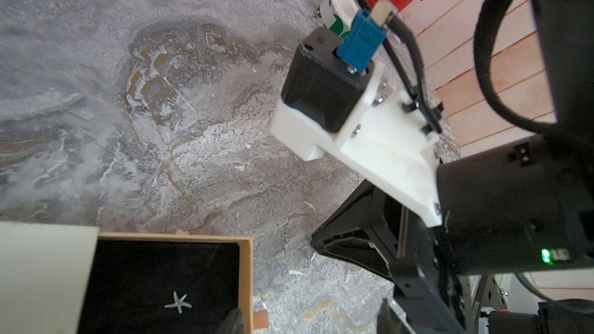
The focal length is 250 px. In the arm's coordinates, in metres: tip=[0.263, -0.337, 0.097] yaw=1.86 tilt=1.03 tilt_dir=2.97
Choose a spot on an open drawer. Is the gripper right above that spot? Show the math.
Open drawer: pixel (246, 275)
Going straight down, the gripper lands at: (232, 306)
Gap right in the picture: about -0.006 m (as if seen from straight overhead; perspective puts the point's pixel right of the landing spot)
Gap up in the picture: about 0.016 m
Picture right, in the arm's axes = (cos(yaw), sin(yaw)) = (cos(1.86), sin(1.86)) = (-0.285, 0.958)
Picture up, in the arm's axes = (-sin(yaw), cos(yaw)) = (-0.958, -0.285)
Move = gap right * picture right + gap up * picture up = -0.006 * (-0.285, 0.958) + 0.016 * (-0.958, -0.285) = (-0.014, -0.010) m
Goal = tip + move = (0.263, -0.337) + (-0.014, -0.010) = (0.249, -0.347) m
Length of the move = sqrt((-0.014)^2 + (-0.010)^2) = 0.017 m
Lined up (within 0.02 m)? 0.017 < 0.02, so yes
